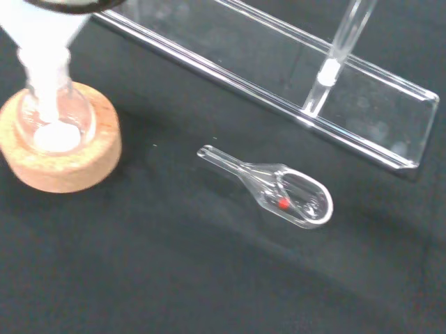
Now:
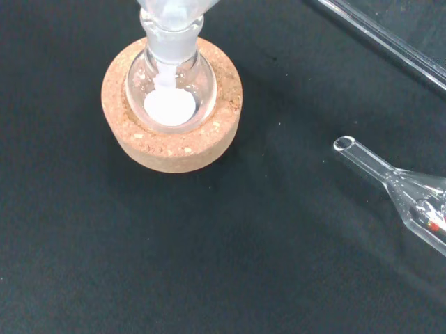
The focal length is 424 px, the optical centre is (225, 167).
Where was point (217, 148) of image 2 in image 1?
[101, 163]
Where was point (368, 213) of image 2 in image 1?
[233, 203]
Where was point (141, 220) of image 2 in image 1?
[40, 234]
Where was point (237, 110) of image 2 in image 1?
[114, 131]
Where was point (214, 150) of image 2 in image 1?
[99, 165]
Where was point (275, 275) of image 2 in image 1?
[162, 261]
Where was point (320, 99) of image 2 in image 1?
[186, 125]
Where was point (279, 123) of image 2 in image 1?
[155, 145]
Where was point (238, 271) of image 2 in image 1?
[130, 262]
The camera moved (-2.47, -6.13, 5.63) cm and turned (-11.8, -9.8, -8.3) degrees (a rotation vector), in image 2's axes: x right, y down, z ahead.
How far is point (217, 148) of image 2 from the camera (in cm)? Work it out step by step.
In image 1: (101, 163)
Lens distortion: small
Corrected for the turn = (101, 163) rotated by (11.8, 9.8, 8.3) degrees = (183, 63)
Disparity in y = 63 − 148 = -85 px
Pixels from centre = 63 − 167 = -104 px
Depth = (focal length × move down − pixels from centre × move ahead) / disparity = (424 × (-6.13) − (-104) × 5.63) / (-85) = (-2599.12 − (-585.52)) / (-85) = -2013.6 / (-85) = 23.7 cm
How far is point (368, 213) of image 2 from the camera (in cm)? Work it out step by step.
In image 1: (233, 203)
Lens distortion: small
Corrected for the turn = (233, 203) rotated by (11.8, 9.8, 8.3) degrees = (308, 121)
Disparity in y = 121 − 213 = -92 px
Pixels from centre = 121 − 167 = -46 px
Depth = (focal length × move down − pixels from centre × move ahead) / disparity = (424 × (-6.13) − (-46) × 5.63) / (-92) = (-2599.12 − (-258.98)) / (-92) = -2340.14 / (-92) = 25.4 cm
